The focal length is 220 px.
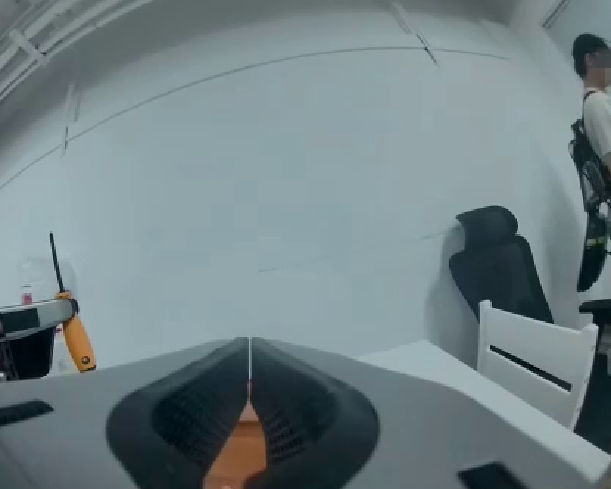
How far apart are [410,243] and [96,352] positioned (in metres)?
1.682

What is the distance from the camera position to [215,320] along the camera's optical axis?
885 millimetres

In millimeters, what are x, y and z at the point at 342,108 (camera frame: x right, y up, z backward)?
(201, 650, -980)

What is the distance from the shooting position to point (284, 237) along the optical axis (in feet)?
3.031

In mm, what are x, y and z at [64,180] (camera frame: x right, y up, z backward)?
(-1499, 390, -853)

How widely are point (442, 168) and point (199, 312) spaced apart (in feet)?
4.282

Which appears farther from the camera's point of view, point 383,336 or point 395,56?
point 395,56

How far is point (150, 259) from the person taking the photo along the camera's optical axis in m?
0.877

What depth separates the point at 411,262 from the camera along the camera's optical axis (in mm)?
955

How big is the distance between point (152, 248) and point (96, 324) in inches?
22.75

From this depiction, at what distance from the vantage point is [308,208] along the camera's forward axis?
3.077 feet

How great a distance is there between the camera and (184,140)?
3.014 feet

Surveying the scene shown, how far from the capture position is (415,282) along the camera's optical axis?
952mm

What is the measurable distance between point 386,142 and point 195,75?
3.592 feet

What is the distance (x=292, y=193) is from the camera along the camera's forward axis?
93.7cm

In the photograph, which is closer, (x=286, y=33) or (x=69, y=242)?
(x=69, y=242)

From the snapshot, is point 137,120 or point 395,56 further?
point 395,56

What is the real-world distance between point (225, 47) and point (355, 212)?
47.99 inches

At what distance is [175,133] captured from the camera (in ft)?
3.012

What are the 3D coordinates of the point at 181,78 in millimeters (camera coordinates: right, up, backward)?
(-668, 957, -940)

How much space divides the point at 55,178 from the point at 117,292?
970 millimetres
